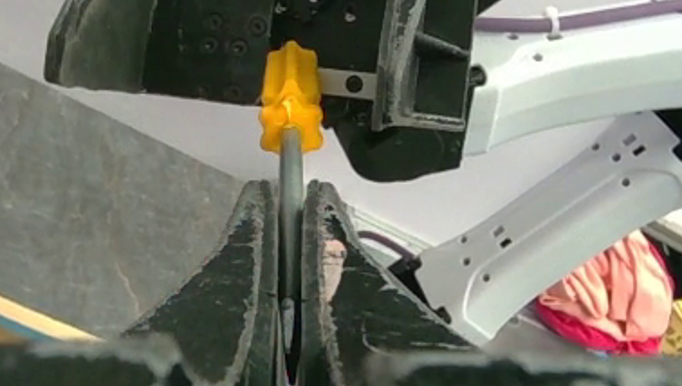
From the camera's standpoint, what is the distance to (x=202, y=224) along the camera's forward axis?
2.367 feet

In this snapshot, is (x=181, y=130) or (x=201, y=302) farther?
(x=181, y=130)

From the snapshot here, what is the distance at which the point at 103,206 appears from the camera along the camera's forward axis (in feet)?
2.162

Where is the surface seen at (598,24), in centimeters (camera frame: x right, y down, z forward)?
(13.9, -9.2, 42.3)

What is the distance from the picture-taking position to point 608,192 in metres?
0.507

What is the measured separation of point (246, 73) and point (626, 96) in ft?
0.844

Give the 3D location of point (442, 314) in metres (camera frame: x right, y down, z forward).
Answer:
(0.065, 0.078, 0.524)

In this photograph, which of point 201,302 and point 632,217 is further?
point 632,217

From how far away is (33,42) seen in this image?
74.5cm

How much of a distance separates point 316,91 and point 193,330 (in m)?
0.135

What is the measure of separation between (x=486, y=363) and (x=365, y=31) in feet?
0.774

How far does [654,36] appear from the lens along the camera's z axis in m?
0.422

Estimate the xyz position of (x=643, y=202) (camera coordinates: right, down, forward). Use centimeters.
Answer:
(19.0, 0.5, 50.5)

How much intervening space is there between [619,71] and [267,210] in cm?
34.1

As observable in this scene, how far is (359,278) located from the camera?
9.7cm

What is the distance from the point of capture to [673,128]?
0.493m

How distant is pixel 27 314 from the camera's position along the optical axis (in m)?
0.516

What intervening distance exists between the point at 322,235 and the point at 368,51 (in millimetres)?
163

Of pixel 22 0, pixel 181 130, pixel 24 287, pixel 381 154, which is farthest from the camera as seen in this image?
pixel 181 130

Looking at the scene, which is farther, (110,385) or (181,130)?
(181,130)

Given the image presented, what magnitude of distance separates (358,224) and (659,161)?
17.02 inches

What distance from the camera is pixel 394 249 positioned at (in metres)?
0.884

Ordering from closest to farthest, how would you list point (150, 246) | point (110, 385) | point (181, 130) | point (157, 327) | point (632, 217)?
1. point (110, 385)
2. point (157, 327)
3. point (632, 217)
4. point (150, 246)
5. point (181, 130)
